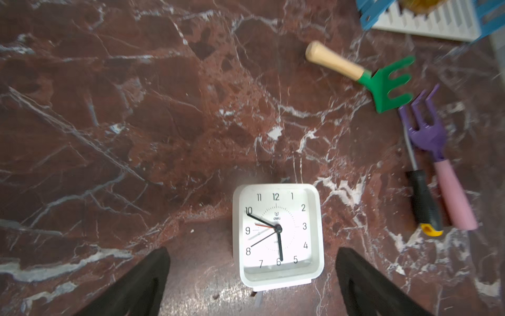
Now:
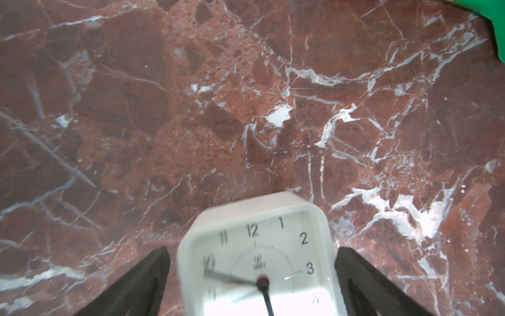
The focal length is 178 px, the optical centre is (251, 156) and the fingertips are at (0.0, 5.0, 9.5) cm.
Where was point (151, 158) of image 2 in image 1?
[190, 158]
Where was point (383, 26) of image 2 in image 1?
[326, 87]
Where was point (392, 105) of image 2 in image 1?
[333, 130]
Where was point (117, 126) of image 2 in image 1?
[163, 134]
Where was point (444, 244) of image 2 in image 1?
[364, 207]
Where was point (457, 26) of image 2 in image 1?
[359, 92]
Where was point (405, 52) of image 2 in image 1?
[337, 102]
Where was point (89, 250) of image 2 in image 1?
[137, 231]
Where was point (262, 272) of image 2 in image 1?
[278, 222]
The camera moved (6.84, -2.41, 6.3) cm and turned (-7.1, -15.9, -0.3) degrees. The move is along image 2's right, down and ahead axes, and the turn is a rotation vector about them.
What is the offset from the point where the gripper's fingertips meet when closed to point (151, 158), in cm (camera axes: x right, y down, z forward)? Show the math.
In image 1: (190, 158)
Lens distortion: small
Without the rotation = (190, 158) rotated by (7.1, 15.9, 0.3) degrees = (242, 136)
Shift in x = 242 − 151 = 91 px
Pixels from centre = 242 − 251 = -9 px
Depth = (focal length × move right − pixels from centre × move ahead) ÷ shift = (178 × 6.84 − (-9) × 6.3) ÷ 91 = (1217.52 − (-56.7)) ÷ 91 = 1274.22 ÷ 91 = 14.0 cm
Right of the camera = (x − centre x) × depth ÷ focal length = (151 − 251) × 14.0 ÷ 178 = -7.9 cm
Down from the camera = (y − centre y) × depth ÷ focal length = (158 − 156) × 14.0 ÷ 178 = 0.2 cm
Offset = (right, down, depth) − fingertips = (-7.9, 0.2, 14.0) − (0.0, 5.0, 9.5) = (-7.9, -4.8, 4.5) cm
Between the fingers? no
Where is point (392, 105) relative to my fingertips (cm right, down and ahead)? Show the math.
In image 1: (333, 130)
Lens distortion: small
Without the rotation = (333, 130) rotated by (7.1, 15.9, 0.3) degrees = (408, 100)
Shift in x = 408 − 392 = 16 px
Pixels from centre = 408 − 251 = 157 px
Depth = (focal length × move right − pixels from centre × move ahead) ÷ shift = (178 × 6.84 − 157 × 6.3) ÷ 16 = (1217.52 − 989.1) ÷ 16 = 228.42 ÷ 16 = 14.3 cm
Right of the camera ≈ 11.3 cm
Down from the camera ≈ -3.9 cm
Offset = (right, down, depth) − fingertips = (11.3, -3.9, 14.3) − (0.0, 5.0, 9.5) = (11.3, -8.9, 4.8) cm
Between the fingers? no
